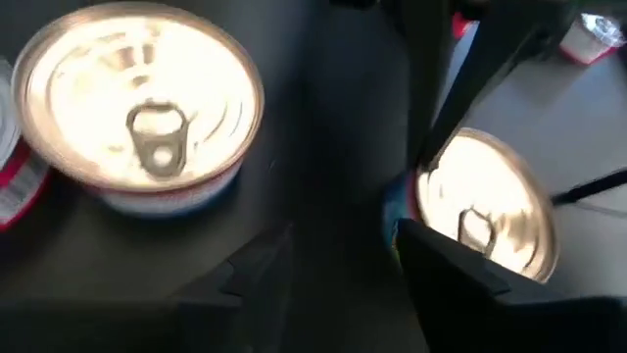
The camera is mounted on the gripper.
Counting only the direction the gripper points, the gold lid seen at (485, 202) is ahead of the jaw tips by 2.0 inches.
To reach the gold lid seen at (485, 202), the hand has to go right.
